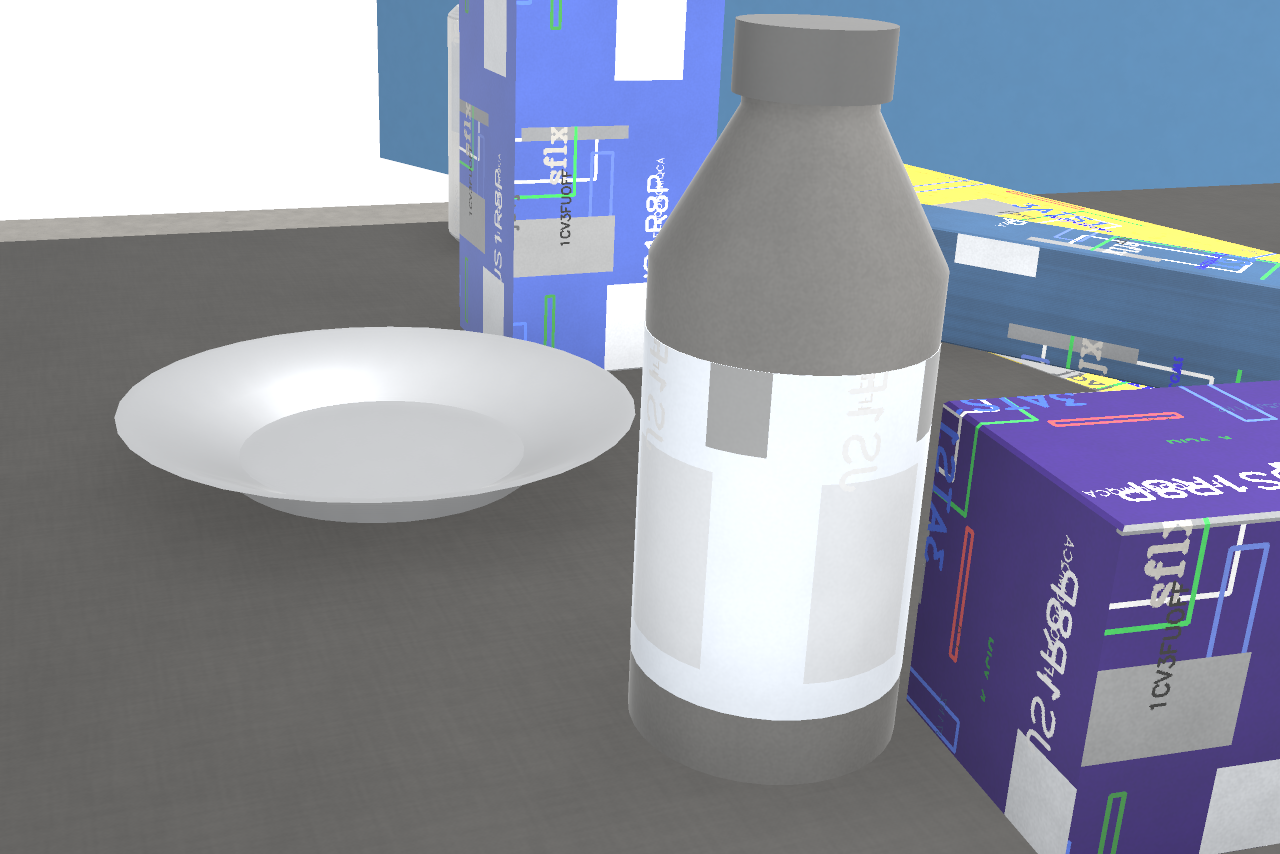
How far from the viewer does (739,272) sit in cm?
25.5

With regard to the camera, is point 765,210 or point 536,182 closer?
point 765,210

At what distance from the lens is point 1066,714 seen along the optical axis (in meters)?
0.257

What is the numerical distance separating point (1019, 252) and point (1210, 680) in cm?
31.6

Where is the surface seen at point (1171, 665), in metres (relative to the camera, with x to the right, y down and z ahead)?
(0.093, 0.042, 0.251)

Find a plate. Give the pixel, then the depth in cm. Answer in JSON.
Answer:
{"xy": [375, 420], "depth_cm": 45.7}

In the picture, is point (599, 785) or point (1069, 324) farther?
point (1069, 324)

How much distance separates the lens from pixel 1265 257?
0.741m

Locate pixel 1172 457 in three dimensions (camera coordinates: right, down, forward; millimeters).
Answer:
(99, 6, 268)

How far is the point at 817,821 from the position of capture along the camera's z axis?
27.7 centimetres

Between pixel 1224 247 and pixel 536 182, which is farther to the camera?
pixel 1224 247

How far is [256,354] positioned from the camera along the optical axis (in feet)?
1.552

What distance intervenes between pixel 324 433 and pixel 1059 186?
369.4 cm

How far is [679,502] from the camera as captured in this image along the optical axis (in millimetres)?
276

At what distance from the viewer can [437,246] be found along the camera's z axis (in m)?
0.689

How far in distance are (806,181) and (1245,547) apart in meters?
0.098

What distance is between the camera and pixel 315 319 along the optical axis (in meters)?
0.570

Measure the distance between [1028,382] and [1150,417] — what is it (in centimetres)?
24.9
